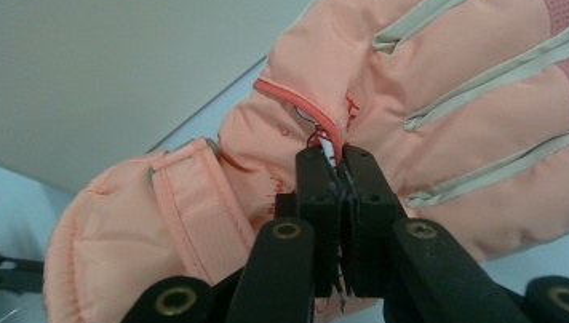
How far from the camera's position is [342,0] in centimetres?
11.2

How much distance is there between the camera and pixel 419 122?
12.0 centimetres

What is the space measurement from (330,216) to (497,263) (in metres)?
0.11

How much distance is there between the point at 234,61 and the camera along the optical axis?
208 mm

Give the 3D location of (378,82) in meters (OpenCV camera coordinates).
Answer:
(0.033, -0.028, 0.122)

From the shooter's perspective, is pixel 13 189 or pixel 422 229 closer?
pixel 422 229

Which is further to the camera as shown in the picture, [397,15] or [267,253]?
[397,15]

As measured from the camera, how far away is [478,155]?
0.355ft

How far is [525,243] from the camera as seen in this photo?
0.11m

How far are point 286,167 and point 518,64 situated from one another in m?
0.08

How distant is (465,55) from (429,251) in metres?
0.07

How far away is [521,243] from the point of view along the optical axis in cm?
10.7

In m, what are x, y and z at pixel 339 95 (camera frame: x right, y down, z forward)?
(0.018, -0.022, 0.113)

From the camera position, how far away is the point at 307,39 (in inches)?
4.47

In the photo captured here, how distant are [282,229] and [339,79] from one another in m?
0.06

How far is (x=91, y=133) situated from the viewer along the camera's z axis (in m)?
0.18

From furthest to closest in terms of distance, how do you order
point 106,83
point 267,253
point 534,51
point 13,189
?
1. point 13,189
2. point 106,83
3. point 534,51
4. point 267,253

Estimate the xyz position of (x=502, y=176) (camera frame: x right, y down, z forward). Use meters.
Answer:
(0.069, 0.005, 0.107)

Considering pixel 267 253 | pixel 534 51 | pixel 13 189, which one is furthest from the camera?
pixel 13 189

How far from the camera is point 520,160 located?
10.5 cm

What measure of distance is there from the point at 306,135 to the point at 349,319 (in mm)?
89

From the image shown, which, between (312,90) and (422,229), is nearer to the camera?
(422,229)
